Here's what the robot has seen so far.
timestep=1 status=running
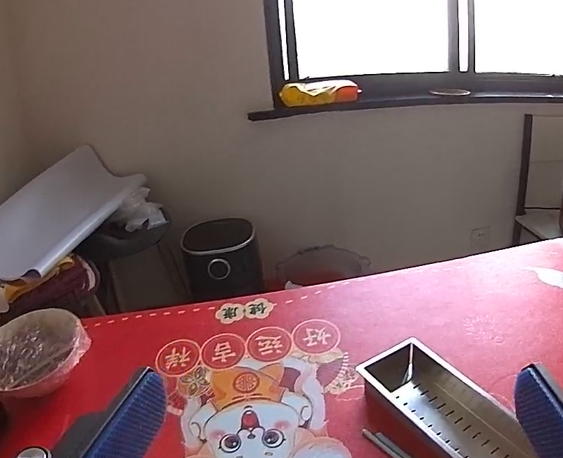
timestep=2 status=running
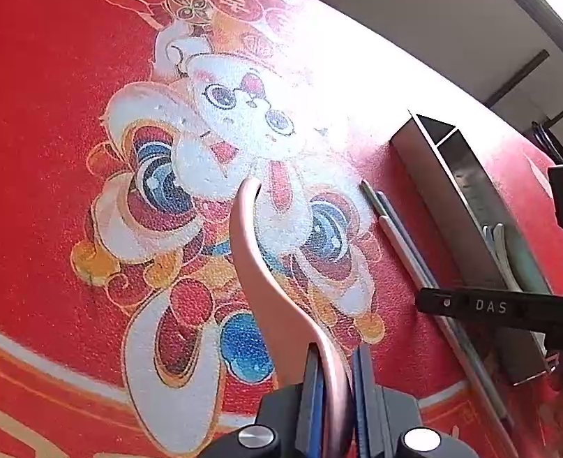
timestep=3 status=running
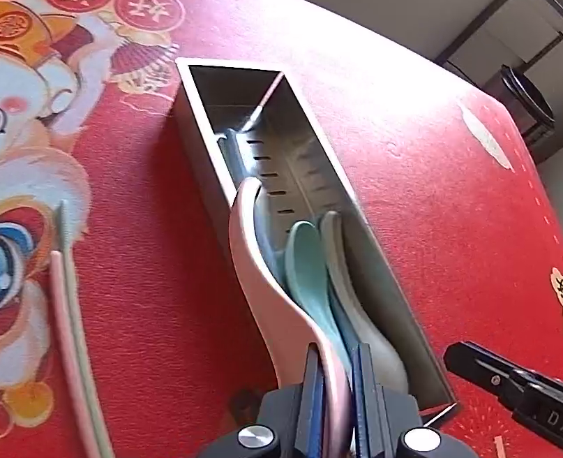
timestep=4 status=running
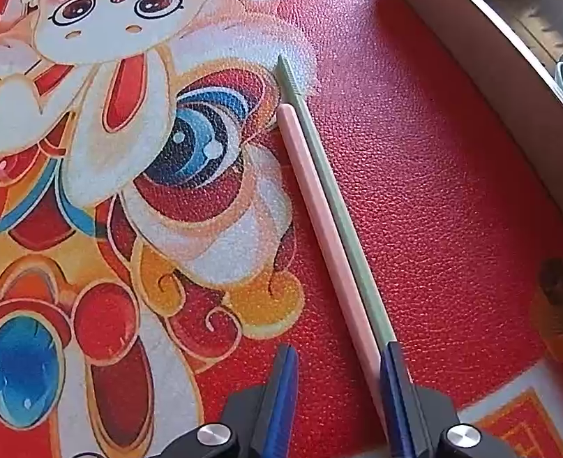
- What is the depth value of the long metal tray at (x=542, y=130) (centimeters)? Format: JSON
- {"answer_cm": 15.8}
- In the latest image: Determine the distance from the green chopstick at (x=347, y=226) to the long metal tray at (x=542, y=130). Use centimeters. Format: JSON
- {"answer_cm": 9.9}
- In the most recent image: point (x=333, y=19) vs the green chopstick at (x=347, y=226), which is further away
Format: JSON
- {"answer": "point (x=333, y=19)"}
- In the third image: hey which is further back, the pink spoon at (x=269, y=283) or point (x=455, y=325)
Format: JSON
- {"answer": "point (x=455, y=325)"}
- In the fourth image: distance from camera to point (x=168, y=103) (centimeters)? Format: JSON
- {"answer_cm": 17.5}
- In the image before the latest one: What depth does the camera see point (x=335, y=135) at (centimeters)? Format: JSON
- {"answer_cm": 38.3}
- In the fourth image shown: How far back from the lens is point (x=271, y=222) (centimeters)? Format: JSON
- {"answer_cm": 15.3}
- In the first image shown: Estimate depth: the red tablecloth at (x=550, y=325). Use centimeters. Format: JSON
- {"answer_cm": 57.4}
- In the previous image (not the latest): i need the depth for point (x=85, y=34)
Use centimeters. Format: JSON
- {"answer_cm": 30.4}
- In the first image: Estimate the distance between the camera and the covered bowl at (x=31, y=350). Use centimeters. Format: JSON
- {"answer_cm": 57.3}
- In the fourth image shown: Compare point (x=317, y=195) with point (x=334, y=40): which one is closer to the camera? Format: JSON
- {"answer": "point (x=317, y=195)"}
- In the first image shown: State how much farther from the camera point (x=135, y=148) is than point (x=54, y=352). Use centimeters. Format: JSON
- {"answer_cm": 77.3}
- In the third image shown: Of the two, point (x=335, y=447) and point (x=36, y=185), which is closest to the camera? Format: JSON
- {"answer": "point (x=335, y=447)"}
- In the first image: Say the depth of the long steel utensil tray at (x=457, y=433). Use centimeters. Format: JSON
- {"answer_cm": 43.9}
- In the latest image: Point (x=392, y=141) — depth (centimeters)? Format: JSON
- {"answer_cm": 17.3}
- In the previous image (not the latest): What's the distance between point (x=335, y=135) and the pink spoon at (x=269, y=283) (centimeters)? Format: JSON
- {"answer_cm": 27.2}
